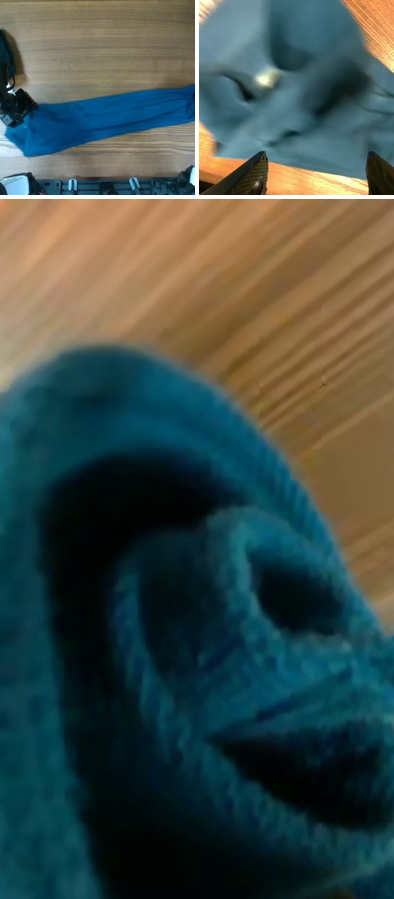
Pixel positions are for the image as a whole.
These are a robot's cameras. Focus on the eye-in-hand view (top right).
### What's the remaining forward stroke to the blue cloth at 307,81? Roughly is fine. Write numbers in words.
Four inches.

### Does the blue cloth at 307,81 lie left or right of the jaws?
Left.

